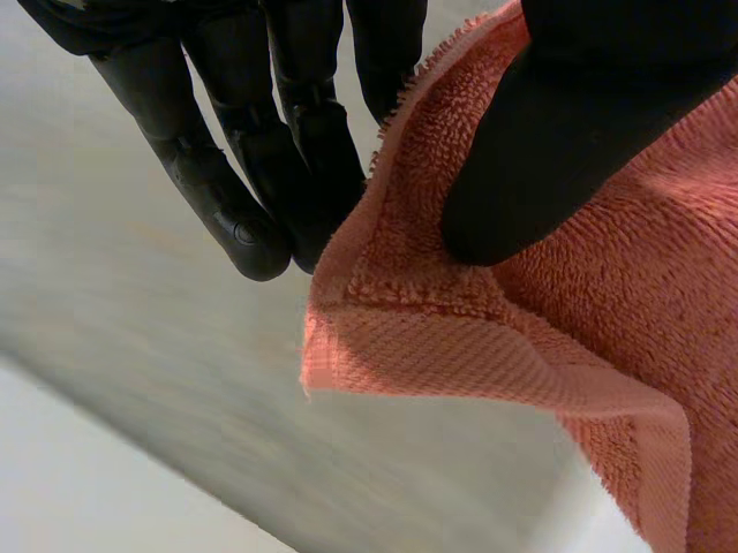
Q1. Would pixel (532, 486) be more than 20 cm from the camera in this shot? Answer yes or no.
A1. Yes

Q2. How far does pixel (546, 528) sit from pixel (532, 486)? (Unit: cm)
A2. 5.1 cm

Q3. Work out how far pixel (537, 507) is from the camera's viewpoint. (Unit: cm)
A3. 51.2 cm

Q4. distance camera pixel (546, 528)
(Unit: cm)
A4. 51.3 cm

